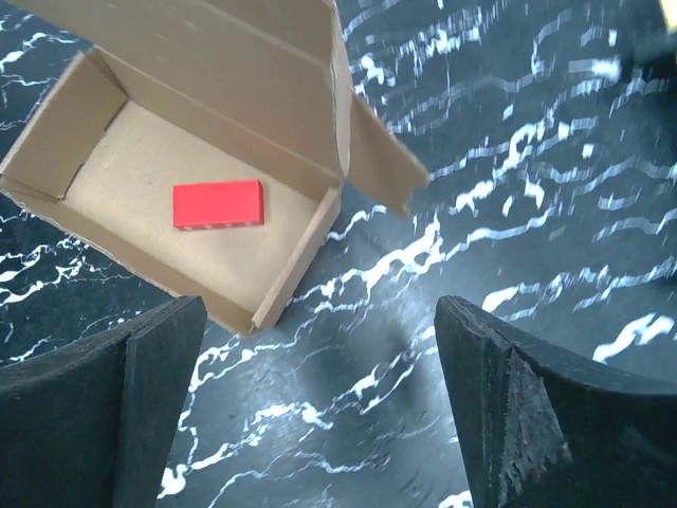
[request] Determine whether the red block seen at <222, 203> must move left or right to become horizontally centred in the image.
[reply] right
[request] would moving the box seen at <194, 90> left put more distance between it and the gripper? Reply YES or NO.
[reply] YES.
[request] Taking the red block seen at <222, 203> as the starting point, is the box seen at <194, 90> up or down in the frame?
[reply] up
